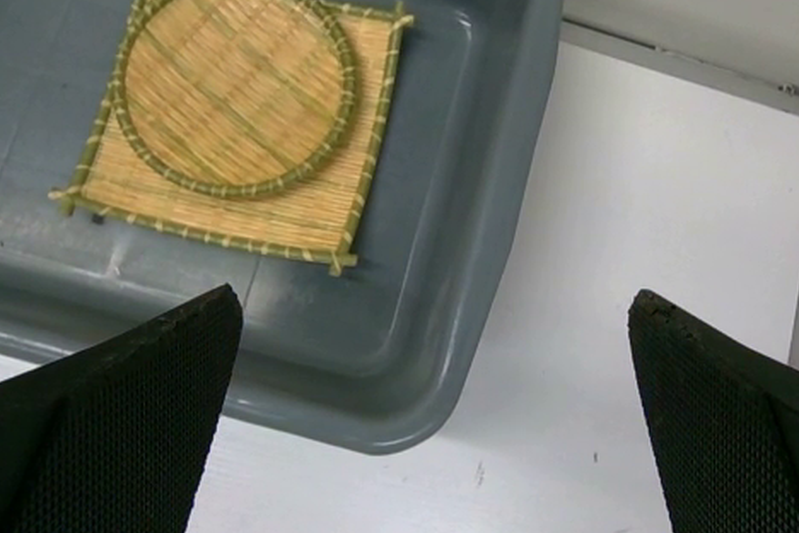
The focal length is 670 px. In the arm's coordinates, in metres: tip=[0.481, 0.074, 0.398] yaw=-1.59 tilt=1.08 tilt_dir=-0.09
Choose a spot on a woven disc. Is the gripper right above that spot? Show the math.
Woven disc: at (233, 87)
Spot straight below the gripper: (389, 337)
Offset right in the picture ≈ -0.123 m
Offset up in the picture ≈ 0.183 m
Picture right, in the arm's axes = (cos(yaw), sin(yaw)) = (cos(-1.59), sin(-1.59)) = (-0.019, -1.000)
Picture up, in the arm's axes = (-sin(yaw), cos(yaw)) = (1.000, -0.019)
Move = offset right * picture right + offset up * picture up = -0.123 * (-0.019, -1.000) + 0.183 * (1.000, -0.019) = (0.185, 0.120) m
New position = tip + move = (0.481, 0.074) + (0.185, 0.120) = (0.666, 0.194) m
Length of the move = sqrt(0.185^2 + 0.120^2) = 0.221 m
Lined up (within 0.02 m)? 0.221 >= 0.02, so no
